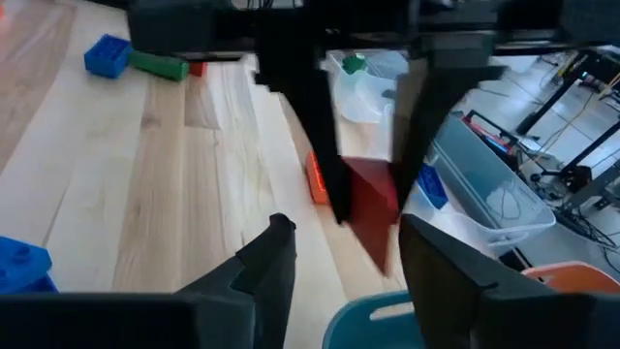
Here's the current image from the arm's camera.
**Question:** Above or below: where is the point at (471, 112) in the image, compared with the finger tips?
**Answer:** The point at (471, 112) appears above the finger tips in the image.

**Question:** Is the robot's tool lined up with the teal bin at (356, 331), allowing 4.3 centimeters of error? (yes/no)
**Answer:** no

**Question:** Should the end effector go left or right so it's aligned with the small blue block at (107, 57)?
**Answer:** Hmm, left.

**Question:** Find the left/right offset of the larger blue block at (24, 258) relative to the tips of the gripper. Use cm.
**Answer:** Just about 18.5 centimeters to the left.

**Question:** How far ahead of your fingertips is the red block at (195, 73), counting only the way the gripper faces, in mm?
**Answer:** That'd be 366 millimeters.

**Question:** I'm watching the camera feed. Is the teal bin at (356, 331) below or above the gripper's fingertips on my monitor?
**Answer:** In the shot, the teal bin at (356, 331) is below the gripper's fingertips.

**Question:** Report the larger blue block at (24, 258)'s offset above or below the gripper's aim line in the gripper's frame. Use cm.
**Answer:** Shift 5.5 centimeters down.

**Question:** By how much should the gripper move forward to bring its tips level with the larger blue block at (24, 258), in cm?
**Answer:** Estimated 6.3 centimeters.

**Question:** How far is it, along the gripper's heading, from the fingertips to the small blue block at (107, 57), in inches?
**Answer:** About 11.4 inches.

